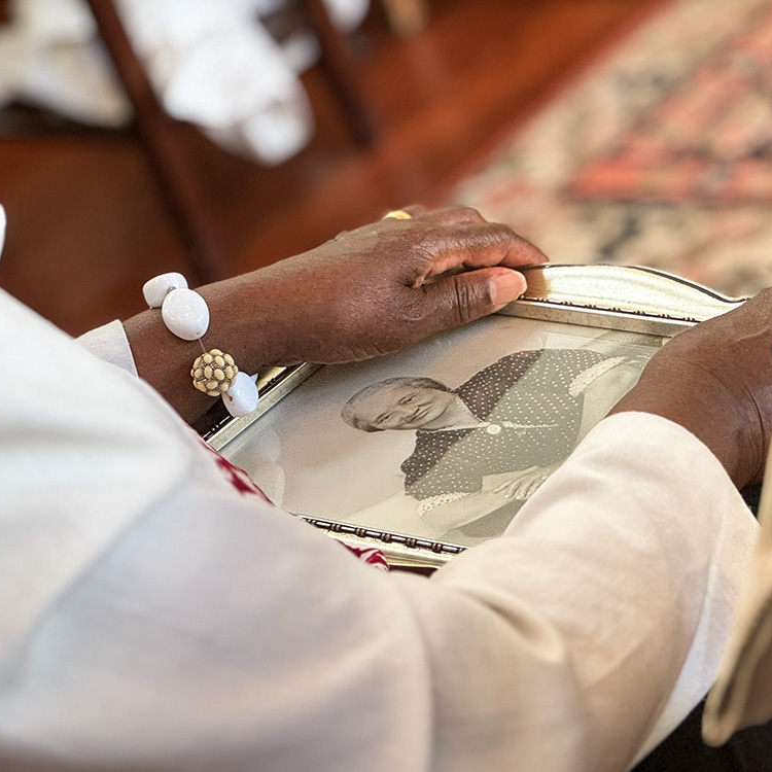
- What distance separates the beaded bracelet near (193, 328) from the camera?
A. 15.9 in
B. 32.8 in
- B.
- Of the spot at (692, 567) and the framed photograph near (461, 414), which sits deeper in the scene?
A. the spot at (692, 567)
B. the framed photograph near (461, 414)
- B.
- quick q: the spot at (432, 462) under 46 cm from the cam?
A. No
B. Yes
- A.
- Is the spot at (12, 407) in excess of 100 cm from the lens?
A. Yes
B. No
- B.
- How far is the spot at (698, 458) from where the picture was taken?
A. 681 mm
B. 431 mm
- A.
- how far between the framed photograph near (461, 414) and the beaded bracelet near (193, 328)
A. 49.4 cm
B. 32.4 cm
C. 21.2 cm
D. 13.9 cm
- D.
